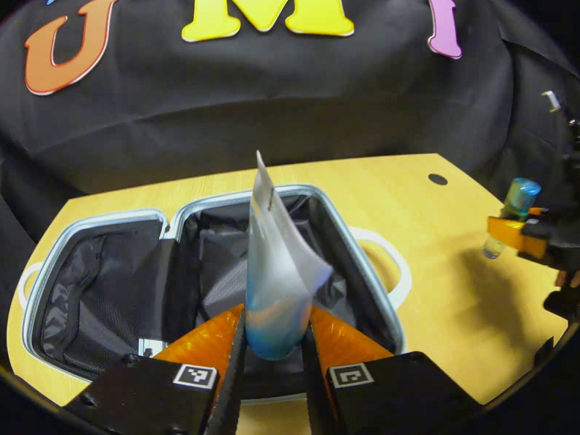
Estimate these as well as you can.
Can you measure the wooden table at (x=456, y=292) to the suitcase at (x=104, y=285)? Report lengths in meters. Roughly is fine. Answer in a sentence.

The real-world distance between the wooden table at (x=456, y=292) and the suitcase at (x=104, y=285) is approximately 0.48 meters.

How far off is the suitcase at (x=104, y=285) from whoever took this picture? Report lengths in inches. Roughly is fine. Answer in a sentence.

In camera coordinates, the suitcase at (x=104, y=285) has a depth of 8 inches.

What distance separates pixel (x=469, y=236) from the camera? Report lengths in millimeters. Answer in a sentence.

The distance from the camera to pixel (x=469, y=236) is 338 millimeters.

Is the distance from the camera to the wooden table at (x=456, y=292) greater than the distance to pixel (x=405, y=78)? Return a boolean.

false

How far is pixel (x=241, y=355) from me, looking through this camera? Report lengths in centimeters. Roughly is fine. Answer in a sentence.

Pixel (x=241, y=355) lies at roughly 9 centimeters from the camera.

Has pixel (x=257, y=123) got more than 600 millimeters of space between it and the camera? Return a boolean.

false

